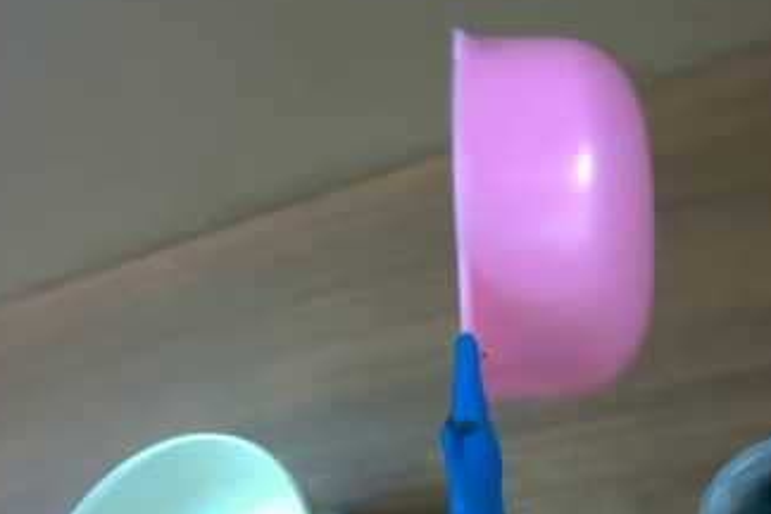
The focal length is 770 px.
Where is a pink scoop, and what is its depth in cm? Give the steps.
Location: (553, 143)
Edges: (547, 38), (561, 394)
Apparent size = sqrt((561 - 547)^2 + (394 - 38)^2) = 356 px
Real size: about 6.6 cm
Distance from the camera = focal length * real size / apparent size = 770 * 6.6 / 356 = 14.3 cm
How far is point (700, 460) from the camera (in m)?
0.412
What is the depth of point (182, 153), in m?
0.558
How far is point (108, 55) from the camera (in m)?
0.480
